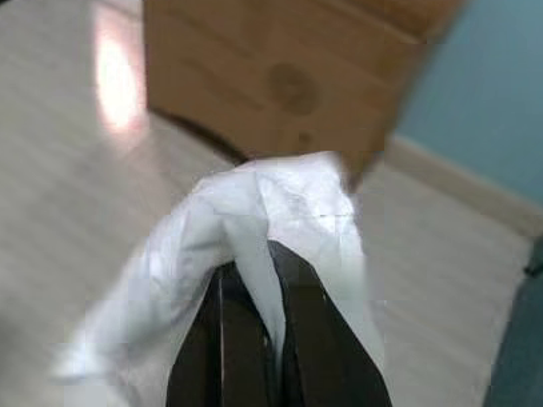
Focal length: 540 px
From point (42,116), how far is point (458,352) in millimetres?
I'd say 827 mm.
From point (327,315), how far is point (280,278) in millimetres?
About 10 mm apart.
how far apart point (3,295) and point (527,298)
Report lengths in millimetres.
The distance is about 834 mm.
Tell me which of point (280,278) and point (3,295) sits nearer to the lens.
Closer: point (280,278)
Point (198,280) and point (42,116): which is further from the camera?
Probably point (42,116).
